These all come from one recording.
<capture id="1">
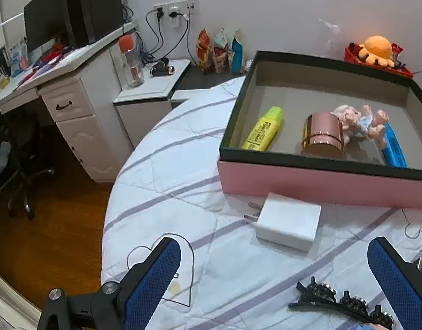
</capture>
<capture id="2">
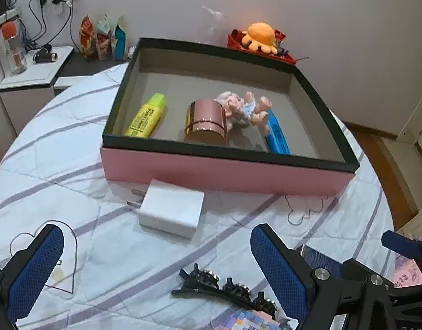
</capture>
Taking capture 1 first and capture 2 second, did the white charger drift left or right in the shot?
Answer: Left
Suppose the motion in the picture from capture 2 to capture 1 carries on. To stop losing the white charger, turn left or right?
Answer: Right
